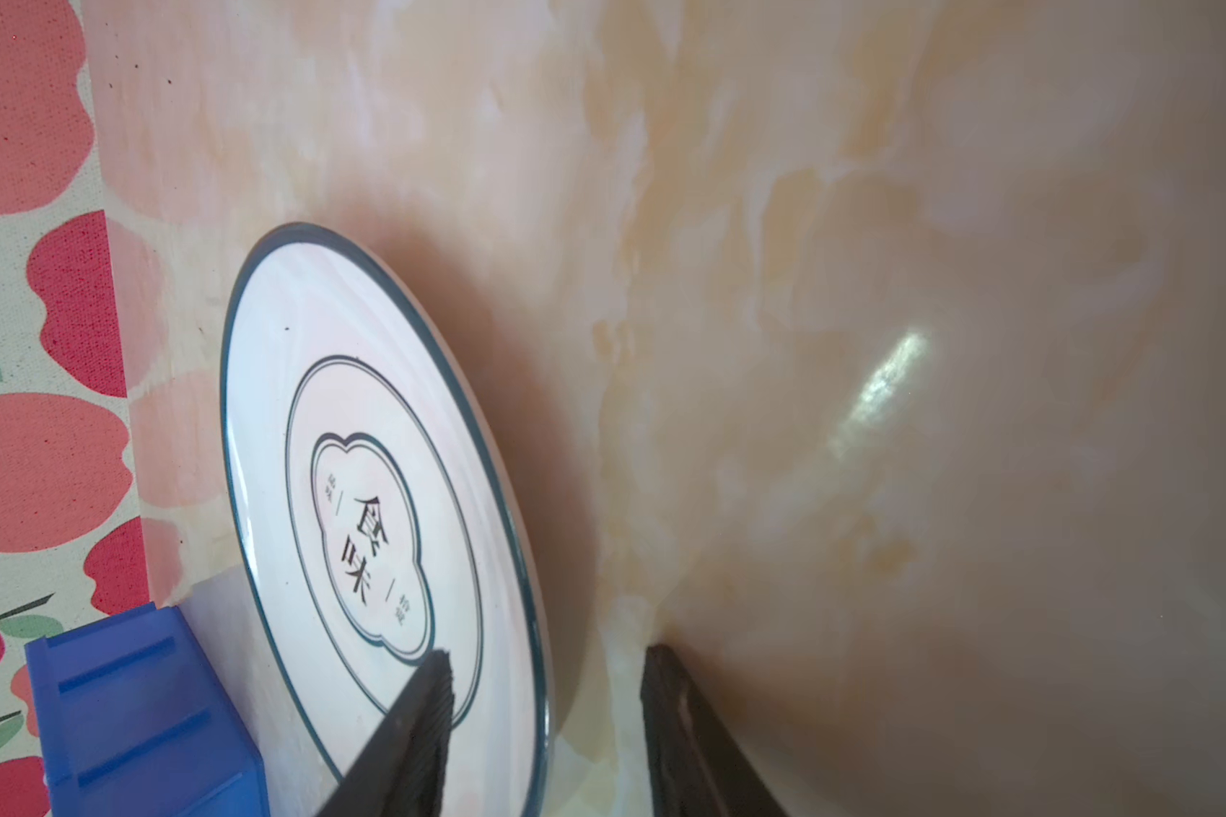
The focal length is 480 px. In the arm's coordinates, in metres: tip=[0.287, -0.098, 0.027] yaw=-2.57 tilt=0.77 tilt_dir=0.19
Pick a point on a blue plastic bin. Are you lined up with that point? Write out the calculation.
Blue plastic bin: pixel (151, 758)
Going straight down, the gripper lands at: (542, 676)
Error right in the picture: about -0.318 m
Error up in the picture: about -0.212 m
Picture right, in the arm's axes = (cos(yaw), sin(yaw)) = (cos(-2.57), sin(-2.57)) = (-0.841, -0.541)
Picture up, in the arm's axes = (-sin(yaw), cos(yaw)) = (0.541, -0.841)
Move = error right * picture right + error up * picture up = -0.318 * (-0.841, -0.541) + (-0.212) * (0.541, -0.841) = (0.153, 0.350) m
New position = tip + move = (0.287, -0.098) + (0.153, 0.350) = (0.440, 0.252) m
Distance to move = sqrt(0.153^2 + 0.350^2) = 0.382 m
Lined up (within 0.02 m)? 0.382 >= 0.02, so no
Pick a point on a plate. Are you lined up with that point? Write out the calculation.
Plate: pixel (373, 503)
Going straight down, the gripper lands at: (542, 676)
Error right in the picture: about -0.080 m
Error up in the picture: about 0.009 m
Picture right, in the arm's axes = (cos(yaw), sin(yaw)) = (cos(-2.57), sin(-2.57)) = (-0.841, -0.541)
Picture up, in the arm's axes = (-sin(yaw), cos(yaw)) = (0.541, -0.841)
Move = error right * picture right + error up * picture up = -0.080 * (-0.841, -0.541) + 0.009 * (0.541, -0.841) = (0.072, 0.036) m
New position = tip + move = (0.287, -0.098) + (0.072, 0.036) = (0.359, -0.062) m
Distance to move = sqrt(0.072^2 + 0.036^2) = 0.080 m
Lined up (within 0.02 m)? 0.080 >= 0.02, so no
